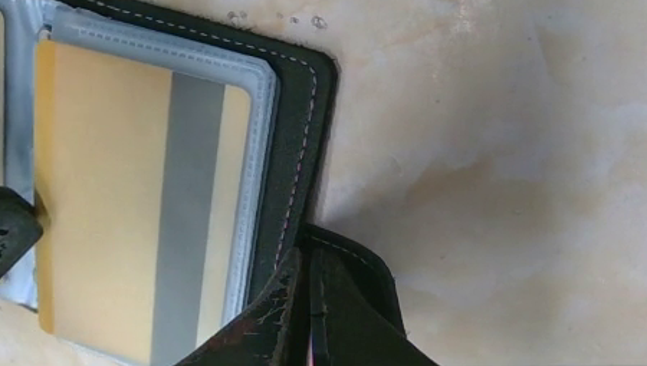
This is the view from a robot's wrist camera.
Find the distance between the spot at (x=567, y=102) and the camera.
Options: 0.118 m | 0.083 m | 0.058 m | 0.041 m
0.118 m
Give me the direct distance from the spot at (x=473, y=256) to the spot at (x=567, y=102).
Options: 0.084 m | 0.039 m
0.039 m
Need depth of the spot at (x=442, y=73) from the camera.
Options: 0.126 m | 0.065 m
0.126 m
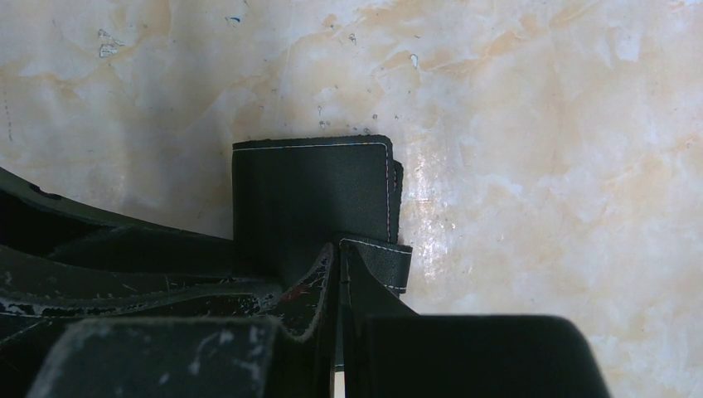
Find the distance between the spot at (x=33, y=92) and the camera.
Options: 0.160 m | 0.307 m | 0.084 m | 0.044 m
0.160 m
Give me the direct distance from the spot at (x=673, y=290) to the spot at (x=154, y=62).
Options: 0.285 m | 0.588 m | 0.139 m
0.285 m
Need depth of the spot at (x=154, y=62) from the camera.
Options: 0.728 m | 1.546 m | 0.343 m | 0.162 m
0.162 m
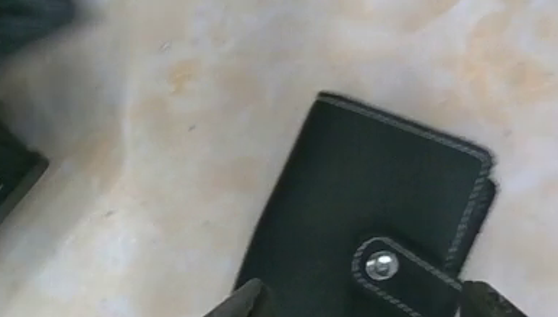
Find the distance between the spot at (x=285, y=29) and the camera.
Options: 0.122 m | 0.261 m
0.261 m
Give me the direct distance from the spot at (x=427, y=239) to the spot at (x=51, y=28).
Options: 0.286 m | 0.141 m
0.141 m
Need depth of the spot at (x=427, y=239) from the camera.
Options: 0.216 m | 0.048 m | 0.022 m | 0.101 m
0.216 m
